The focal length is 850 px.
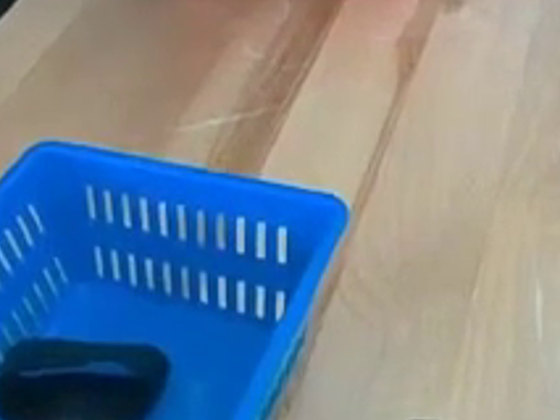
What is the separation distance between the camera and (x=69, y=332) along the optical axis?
0.294 metres

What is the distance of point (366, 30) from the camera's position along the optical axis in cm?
44.0

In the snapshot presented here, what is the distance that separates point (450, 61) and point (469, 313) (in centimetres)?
15.4

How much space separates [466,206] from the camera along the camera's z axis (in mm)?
340

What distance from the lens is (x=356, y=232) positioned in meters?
0.332

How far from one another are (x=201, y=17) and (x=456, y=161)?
6.74 inches

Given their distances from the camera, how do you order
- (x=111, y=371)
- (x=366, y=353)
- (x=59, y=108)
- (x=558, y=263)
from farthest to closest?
(x=59, y=108)
(x=558, y=263)
(x=366, y=353)
(x=111, y=371)

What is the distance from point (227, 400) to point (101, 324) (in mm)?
57

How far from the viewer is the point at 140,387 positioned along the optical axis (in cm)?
26.4

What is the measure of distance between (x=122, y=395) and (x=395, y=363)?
0.091m

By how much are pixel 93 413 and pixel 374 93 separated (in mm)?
205

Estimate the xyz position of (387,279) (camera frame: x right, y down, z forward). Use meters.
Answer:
(0.038, 0.026, 0.313)

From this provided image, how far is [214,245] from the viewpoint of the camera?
28.2 centimetres

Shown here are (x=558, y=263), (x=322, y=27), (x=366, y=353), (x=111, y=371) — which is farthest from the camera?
(x=322, y=27)

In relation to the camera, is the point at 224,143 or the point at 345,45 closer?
the point at 224,143

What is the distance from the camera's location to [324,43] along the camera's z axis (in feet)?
1.417

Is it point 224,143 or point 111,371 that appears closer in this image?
point 111,371

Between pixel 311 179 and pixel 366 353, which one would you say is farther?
pixel 311 179

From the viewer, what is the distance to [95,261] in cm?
30.5

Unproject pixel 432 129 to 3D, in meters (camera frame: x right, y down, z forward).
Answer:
(0.063, -0.033, 0.377)

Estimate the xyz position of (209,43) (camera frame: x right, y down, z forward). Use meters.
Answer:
(-0.037, -0.083, 0.439)

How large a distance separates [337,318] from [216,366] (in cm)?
4.7

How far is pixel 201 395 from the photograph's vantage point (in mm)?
274
